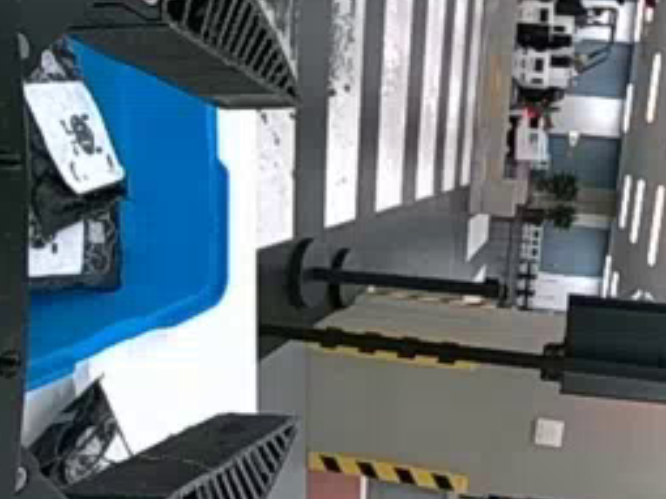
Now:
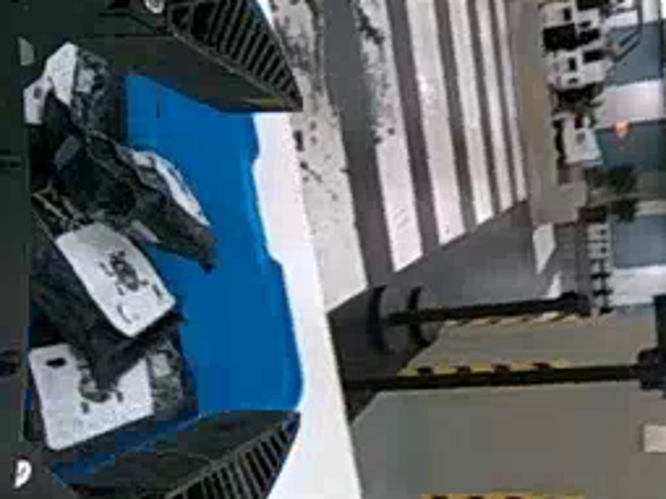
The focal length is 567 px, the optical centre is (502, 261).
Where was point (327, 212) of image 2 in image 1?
[267, 153]
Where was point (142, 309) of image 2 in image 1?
[92, 172]
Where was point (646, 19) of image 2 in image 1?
[617, 38]
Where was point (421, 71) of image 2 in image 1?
[389, 36]
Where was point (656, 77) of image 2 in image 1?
[616, 96]
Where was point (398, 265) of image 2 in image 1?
[329, 222]
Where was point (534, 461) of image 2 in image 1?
[427, 436]
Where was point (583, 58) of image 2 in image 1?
[550, 62]
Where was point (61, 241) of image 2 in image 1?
[28, 90]
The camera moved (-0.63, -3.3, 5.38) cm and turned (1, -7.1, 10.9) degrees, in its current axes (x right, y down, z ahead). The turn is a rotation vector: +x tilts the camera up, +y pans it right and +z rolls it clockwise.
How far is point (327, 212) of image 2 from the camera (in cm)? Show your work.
In image 1: (267, 153)
Lens distortion: small
Corrected for the turn = (267, 153) rotated by (-1, 7.1, -10.9) degrees = (332, 205)
Parallax in y = 205 - 212 = -7 px, too small to triangulate
Depth ≈ 216.9 cm
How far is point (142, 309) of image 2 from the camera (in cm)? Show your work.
In image 1: (92, 172)
Lens distortion: small
Corrected for the turn = (92, 172) rotated by (-1, 7.1, -10.9) degrees = (183, 255)
Parallax in y = 255 - 309 = -54 px
Pixels from centre = 255 - 261 = -6 px
Depth = (focal length · move down - pixels from centre · move ahead) / parallax = (567 · (-3.3) - (-6) · 5.38) / (-54) = (-1871.1 - (-32.28)) / (-54) = -1838.82 / (-54) = 34.1 cm
